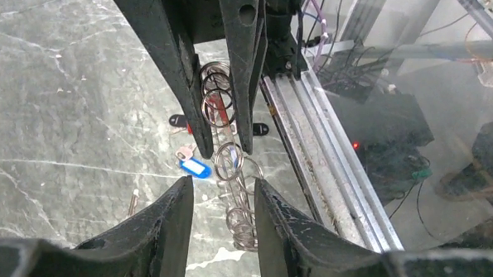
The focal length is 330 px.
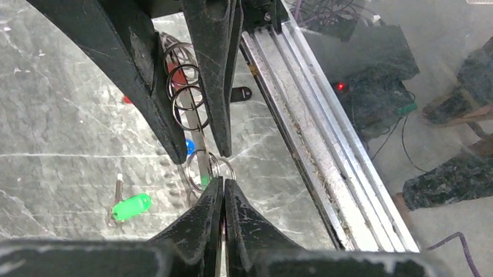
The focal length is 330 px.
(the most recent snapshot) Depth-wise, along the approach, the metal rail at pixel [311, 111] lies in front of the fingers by 26 cm.
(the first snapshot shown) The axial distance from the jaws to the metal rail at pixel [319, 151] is 23 cm.
